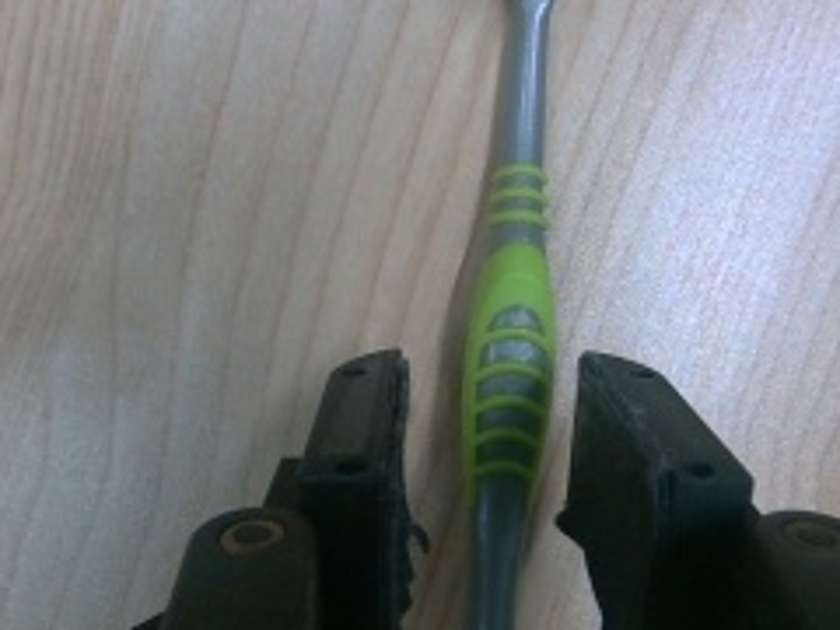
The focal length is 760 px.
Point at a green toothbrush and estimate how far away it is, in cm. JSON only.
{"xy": [509, 337], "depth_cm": 10.6}
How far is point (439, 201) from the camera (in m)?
0.116
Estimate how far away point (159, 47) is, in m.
0.114
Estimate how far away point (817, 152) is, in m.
0.115
